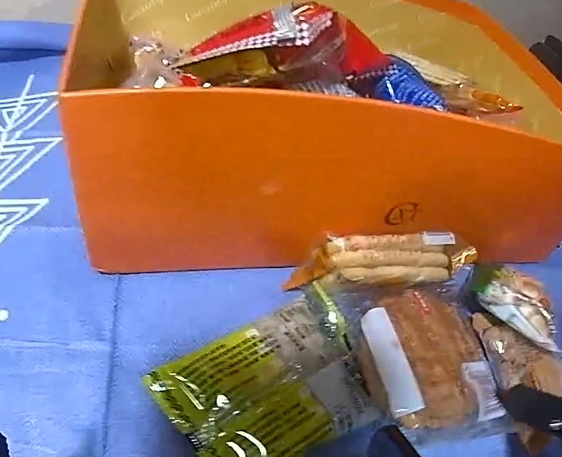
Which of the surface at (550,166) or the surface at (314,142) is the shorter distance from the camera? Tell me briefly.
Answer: the surface at (314,142)
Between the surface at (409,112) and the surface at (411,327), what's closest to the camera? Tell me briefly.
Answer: Closer: the surface at (409,112)
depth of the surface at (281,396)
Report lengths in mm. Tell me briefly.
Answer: Estimated at 186 millimeters.
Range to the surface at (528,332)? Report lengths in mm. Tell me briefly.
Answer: It's 231 millimeters away.
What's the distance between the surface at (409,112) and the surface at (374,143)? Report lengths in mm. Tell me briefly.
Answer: That's roughly 21 millimeters.
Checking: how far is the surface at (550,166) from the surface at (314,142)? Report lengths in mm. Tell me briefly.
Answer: About 149 millimeters, straight-line.
